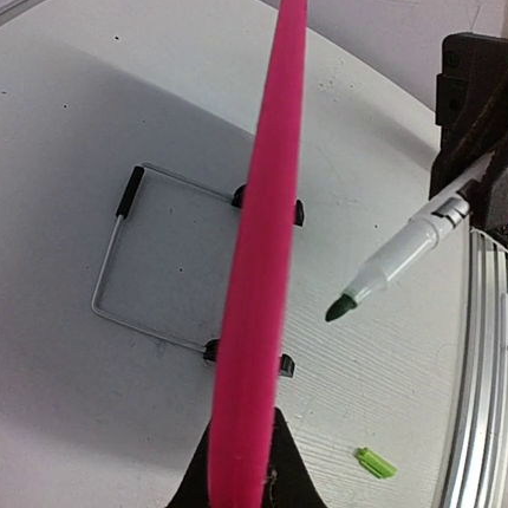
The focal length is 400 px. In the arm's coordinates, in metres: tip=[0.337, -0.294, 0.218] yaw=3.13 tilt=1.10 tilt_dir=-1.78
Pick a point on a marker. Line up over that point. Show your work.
Marker: pixel (447, 209)
Going straight down, the gripper lands at: (147, 445)
Offset right in the image ≈ 0.035 m
Offset up in the image ≈ 0.044 m
Image right, in the arm's axes = (cos(yaw), sin(yaw)) = (cos(3.13), sin(3.13)) = (-1.000, 0.012)
Image up, in the arm's axes = (-sin(yaw), cos(yaw)) = (-0.012, -1.000)
Move = offset right * image right + offset up * image up = 0.035 * (-1.000, 0.012) + 0.044 * (-0.012, -1.000) = (-0.036, -0.044) m
Goal = tip + move = (0.337, -0.294) + (-0.036, -0.044) = (0.301, -0.338) m
Distance to move = sqrt((-0.036)^2 + (-0.044)^2) = 0.057 m
Already lined up (within 0.02 m)? 0.057 >= 0.02, so no
